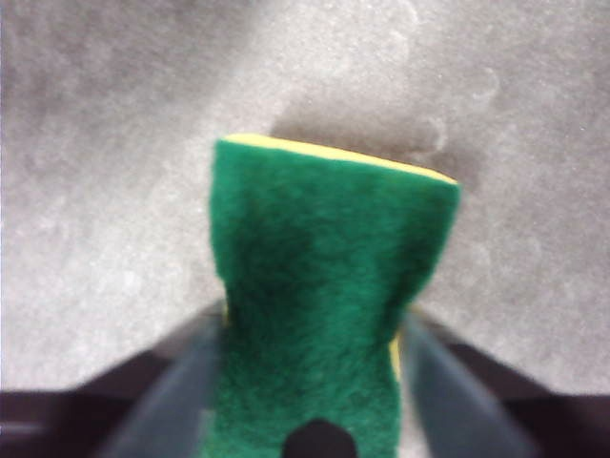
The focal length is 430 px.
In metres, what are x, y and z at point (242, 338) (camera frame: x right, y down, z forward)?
(-0.020, 0.031, 0.121)

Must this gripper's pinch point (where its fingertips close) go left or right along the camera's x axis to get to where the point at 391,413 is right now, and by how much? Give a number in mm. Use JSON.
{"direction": "right", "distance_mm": 22}

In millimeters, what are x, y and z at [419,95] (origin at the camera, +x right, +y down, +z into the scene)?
(35, -43, 140)

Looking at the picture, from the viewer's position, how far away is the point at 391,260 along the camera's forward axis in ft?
0.393

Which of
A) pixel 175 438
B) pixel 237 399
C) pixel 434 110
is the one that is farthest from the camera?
pixel 434 110

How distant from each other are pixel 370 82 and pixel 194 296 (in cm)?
9.4

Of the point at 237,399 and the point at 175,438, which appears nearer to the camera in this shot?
the point at 175,438

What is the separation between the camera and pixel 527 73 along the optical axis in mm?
136

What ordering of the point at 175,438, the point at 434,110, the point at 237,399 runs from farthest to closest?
1. the point at 434,110
2. the point at 237,399
3. the point at 175,438

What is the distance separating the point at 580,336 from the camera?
0.139 m

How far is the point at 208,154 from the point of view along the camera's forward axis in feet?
0.485

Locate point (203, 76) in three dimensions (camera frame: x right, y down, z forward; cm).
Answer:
(-3.7, -5.1, 14.7)

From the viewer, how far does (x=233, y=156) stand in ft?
0.391

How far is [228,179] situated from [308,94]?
0.148ft

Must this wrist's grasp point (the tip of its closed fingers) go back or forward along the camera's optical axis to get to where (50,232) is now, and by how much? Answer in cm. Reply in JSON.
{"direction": "forward", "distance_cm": 2.0}

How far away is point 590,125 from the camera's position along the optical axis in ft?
0.444

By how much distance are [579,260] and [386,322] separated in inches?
2.67

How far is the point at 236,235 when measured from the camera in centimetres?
11.9

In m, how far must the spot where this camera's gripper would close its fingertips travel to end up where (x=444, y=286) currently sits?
0.045

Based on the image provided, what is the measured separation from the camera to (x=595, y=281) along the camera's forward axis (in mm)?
138

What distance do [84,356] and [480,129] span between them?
0.158m

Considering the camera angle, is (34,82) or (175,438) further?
(34,82)

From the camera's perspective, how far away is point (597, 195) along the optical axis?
136 millimetres

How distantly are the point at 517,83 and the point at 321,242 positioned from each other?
83 mm

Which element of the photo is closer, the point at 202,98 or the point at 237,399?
the point at 237,399

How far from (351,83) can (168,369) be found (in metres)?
0.103

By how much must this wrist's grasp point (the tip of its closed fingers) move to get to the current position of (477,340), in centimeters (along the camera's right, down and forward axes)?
(5.5, 1.1, 0.8)
